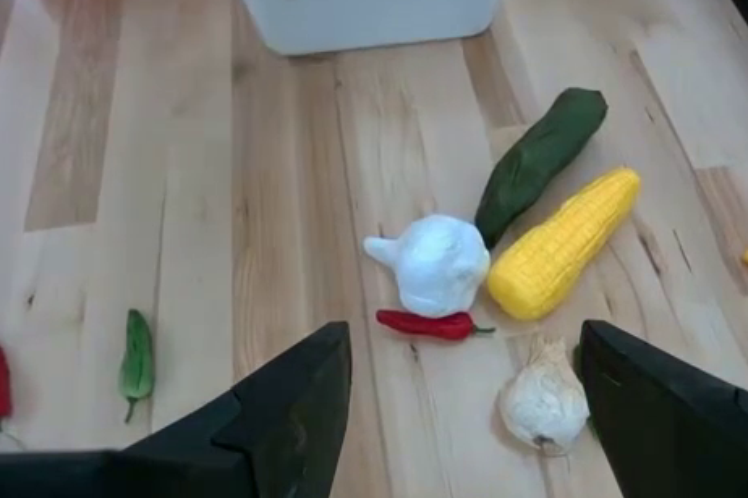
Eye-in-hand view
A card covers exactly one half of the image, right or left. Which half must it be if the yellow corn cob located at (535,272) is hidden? right
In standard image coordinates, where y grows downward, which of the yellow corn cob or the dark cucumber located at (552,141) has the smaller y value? the dark cucumber
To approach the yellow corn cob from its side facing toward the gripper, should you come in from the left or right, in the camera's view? left
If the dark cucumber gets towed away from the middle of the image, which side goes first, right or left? right
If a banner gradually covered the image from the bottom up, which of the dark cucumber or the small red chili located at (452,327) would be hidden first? the small red chili
